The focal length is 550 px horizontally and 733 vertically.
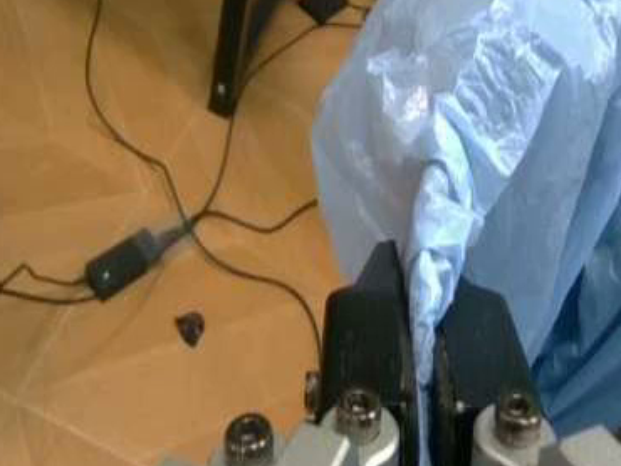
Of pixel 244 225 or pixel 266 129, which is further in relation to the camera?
pixel 266 129

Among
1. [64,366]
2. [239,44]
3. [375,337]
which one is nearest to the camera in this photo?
[375,337]

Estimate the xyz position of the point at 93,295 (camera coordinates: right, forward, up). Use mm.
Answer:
(-373, 976, -83)

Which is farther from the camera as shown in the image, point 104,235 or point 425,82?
point 104,235

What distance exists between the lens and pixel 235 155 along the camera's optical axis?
125.1 cm

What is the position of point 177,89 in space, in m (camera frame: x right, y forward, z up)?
(-0.304, 1.309, 0.248)

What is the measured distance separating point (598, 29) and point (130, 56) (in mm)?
1335

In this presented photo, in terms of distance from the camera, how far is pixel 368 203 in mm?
132

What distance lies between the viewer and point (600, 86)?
0.115m

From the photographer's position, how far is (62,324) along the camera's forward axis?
3.067ft

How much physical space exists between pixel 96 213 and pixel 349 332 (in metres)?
1.051

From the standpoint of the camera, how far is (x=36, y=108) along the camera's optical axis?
116.9 cm

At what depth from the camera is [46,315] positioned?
938mm

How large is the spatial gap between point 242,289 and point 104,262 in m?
0.245

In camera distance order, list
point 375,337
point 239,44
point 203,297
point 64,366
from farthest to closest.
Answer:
1. point 239,44
2. point 203,297
3. point 64,366
4. point 375,337

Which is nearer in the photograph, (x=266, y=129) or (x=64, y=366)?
(x=64, y=366)

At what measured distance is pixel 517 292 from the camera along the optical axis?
0.474 feet

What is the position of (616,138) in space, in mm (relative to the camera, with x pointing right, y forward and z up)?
(87, 147, 20)

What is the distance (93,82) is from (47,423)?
61.6cm

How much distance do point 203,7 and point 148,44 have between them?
0.682ft

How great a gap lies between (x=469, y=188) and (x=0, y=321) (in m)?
0.970

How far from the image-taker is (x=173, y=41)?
1398mm

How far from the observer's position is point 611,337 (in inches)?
7.39
